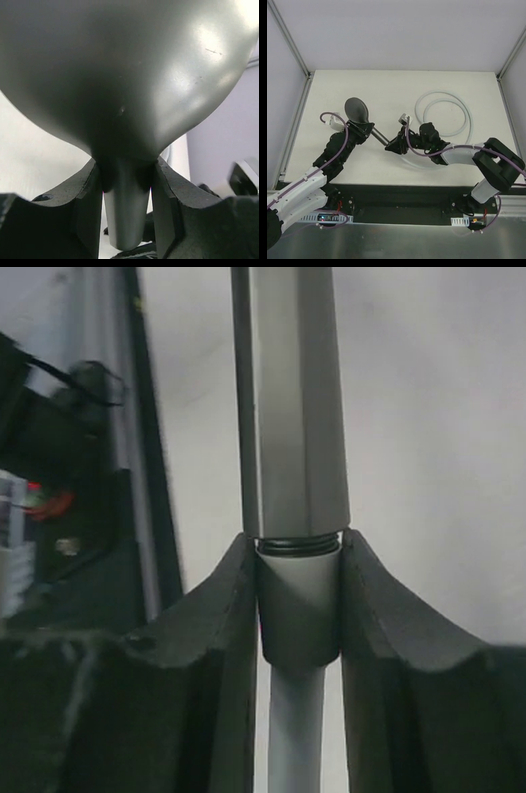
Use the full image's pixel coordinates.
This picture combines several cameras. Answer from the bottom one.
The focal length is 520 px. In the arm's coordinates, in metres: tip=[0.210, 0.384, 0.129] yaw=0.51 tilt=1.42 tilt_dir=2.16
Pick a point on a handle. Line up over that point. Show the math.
Handle: pixel (288, 353)
Spot straight below the gripper: (302, 537)
Error right in the image: about 0.021 m (measured parallel to the ground, though from here the point appears left of the landing spot)
Error up in the image: about 0.024 m
Image right, in the arm's axes = (cos(yaw), sin(yaw)) = (cos(0.51), sin(0.51)) = (0.873, 0.488)
Image up, in the arm's axes = (-sin(yaw), cos(yaw)) = (-0.488, 0.873)
Move = error right * image right + error up * image up = 0.021 * (0.873, 0.488) + 0.024 * (-0.488, 0.873) = (0.007, 0.031) m
Goal = tip + move = (0.210, 0.384) + (0.007, 0.031) = (0.217, 0.415) m
Length of the move = sqrt(0.007^2 + 0.031^2) = 0.032 m
Lined up before the move (within 0.02 m)? 0.032 >= 0.02, so no
